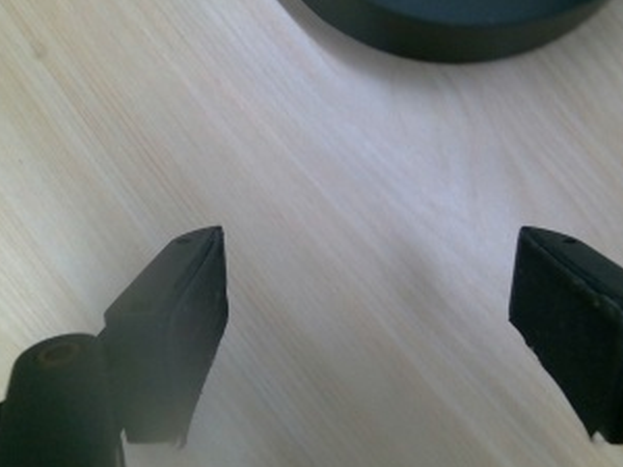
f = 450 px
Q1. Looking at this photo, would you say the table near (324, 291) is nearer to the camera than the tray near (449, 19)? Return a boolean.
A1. False

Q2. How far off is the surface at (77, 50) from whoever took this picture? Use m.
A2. 0.169 m

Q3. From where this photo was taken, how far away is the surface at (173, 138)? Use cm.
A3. 16.5 cm

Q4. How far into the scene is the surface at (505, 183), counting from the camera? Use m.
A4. 0.156 m

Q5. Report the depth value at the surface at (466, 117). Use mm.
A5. 158 mm

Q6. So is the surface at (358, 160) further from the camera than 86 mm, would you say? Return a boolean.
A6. True

